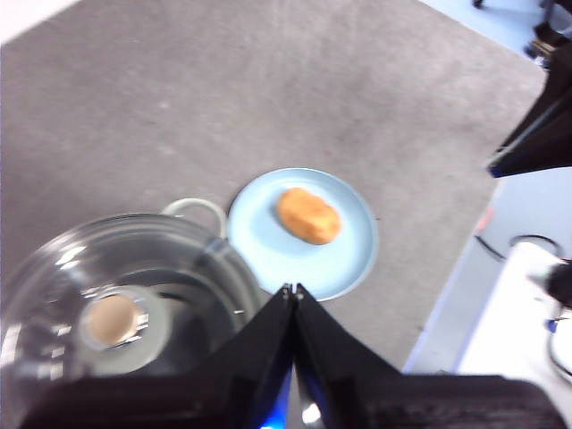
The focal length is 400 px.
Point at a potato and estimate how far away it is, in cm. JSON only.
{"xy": [305, 214], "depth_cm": 52.6}
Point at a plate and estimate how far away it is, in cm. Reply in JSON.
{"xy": [331, 268], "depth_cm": 55.3}
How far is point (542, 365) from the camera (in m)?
0.526
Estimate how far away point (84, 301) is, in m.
0.408
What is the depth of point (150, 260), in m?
0.424
